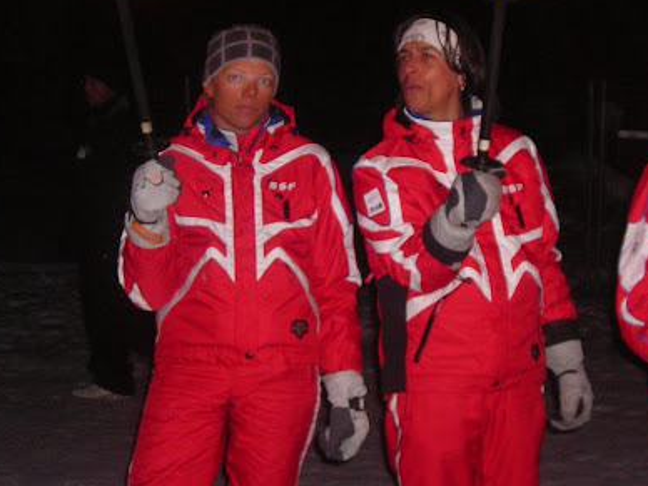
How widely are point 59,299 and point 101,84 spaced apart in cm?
521

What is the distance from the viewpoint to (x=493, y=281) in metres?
3.48

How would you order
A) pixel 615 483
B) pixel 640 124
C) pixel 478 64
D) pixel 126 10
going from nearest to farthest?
pixel 126 10, pixel 478 64, pixel 615 483, pixel 640 124

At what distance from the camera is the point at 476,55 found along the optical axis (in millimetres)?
3752

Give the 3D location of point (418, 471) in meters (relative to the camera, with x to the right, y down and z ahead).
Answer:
(0.30, 0.72, 3.45)

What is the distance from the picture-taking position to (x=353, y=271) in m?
3.68

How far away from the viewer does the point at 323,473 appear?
590 centimetres

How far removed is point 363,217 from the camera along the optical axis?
11.7 ft

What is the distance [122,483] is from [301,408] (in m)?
2.55

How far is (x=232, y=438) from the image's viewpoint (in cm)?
348

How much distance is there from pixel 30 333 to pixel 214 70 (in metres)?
6.72

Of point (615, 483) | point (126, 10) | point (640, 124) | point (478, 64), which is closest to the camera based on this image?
point (126, 10)

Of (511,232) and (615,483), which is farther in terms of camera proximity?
(615,483)

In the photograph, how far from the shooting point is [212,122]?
3.64 meters

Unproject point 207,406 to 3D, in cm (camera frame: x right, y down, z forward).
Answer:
(-35, 50, 341)

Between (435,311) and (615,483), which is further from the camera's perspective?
(615,483)

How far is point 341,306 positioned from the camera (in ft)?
11.8

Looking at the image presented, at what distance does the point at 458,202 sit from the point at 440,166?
0.43 metres

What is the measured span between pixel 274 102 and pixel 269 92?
0.07 m

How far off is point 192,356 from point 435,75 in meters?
1.23

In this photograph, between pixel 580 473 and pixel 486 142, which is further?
pixel 580 473

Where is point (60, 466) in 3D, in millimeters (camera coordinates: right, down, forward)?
(-1415, 1207, 6067)

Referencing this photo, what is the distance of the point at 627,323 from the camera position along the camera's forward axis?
3.34 meters
